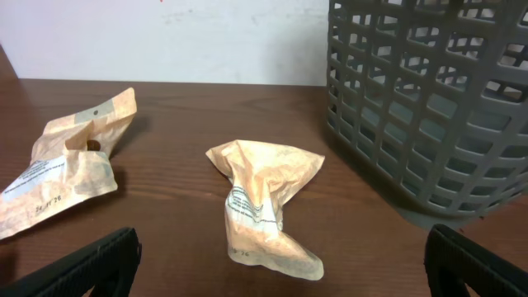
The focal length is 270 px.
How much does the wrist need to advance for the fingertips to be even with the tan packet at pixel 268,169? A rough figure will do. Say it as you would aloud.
Nineteen centimetres

